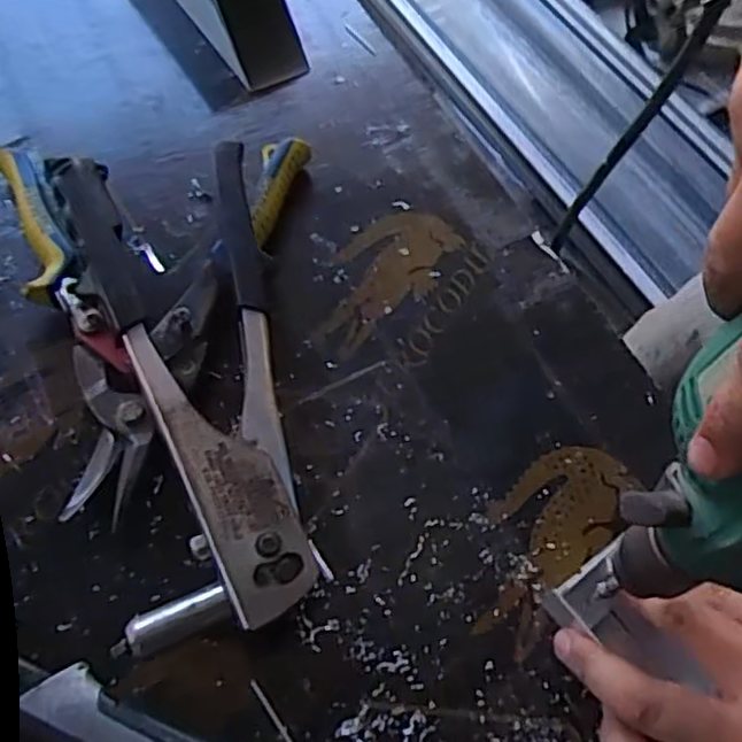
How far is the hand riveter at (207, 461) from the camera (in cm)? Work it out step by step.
Opposite edges: (87, 158), (160, 650)
Actual size ≈ 23.5 cm
Size in the image = √((160 - 87)² + (650 - 158)²) = 497 px
Focal length ≈ 760 px
Depth = focal length × actual size / size in the image = 760 × 23.5 / 497 = 35.9 cm
